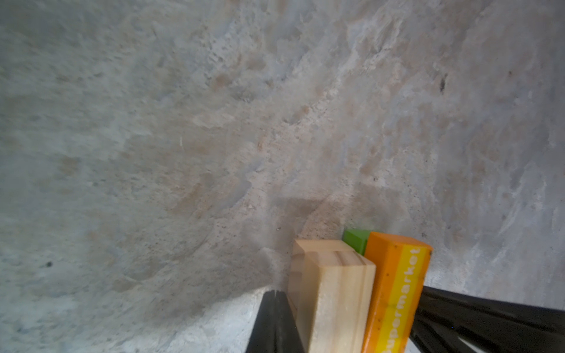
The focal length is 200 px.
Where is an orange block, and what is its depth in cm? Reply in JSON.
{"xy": [399, 255], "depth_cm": 9.3}
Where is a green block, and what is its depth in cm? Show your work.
Position in the image: (356, 237)
Edges: (343, 234), (366, 243)
Span in pixels = √((366 - 343)² + (243 - 234)²) = 25 px
True span ≈ 1.4 cm
Distance from the camera = focal length · true span / span in pixels = 200 · 1.4 / 25 = 11.2 cm
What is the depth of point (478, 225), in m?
0.156
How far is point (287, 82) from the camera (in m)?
0.096
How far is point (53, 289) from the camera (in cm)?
7.9
